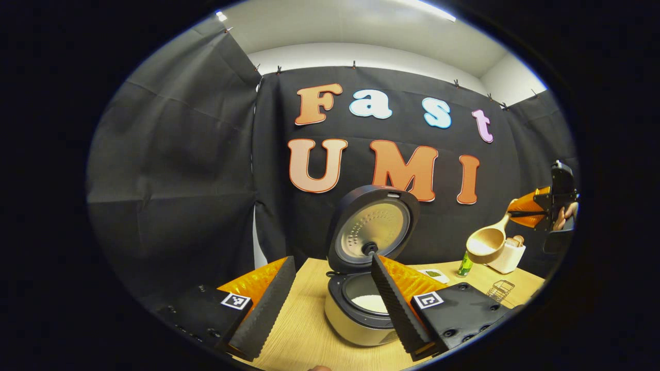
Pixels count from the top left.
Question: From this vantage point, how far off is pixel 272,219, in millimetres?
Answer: 923 mm.

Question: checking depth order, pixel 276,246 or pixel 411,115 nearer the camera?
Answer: I'd say pixel 411,115.

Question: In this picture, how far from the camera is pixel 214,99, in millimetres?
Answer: Estimated at 517 mm.

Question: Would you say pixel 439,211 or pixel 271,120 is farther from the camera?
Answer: I think pixel 271,120.

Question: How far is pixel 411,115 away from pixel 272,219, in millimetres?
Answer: It's about 1048 mm.

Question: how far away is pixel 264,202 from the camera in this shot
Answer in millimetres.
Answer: About 902 mm from the camera.

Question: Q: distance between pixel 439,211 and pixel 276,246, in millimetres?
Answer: That's roughly 959 mm.

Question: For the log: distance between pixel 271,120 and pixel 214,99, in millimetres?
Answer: It comes to 413 mm.

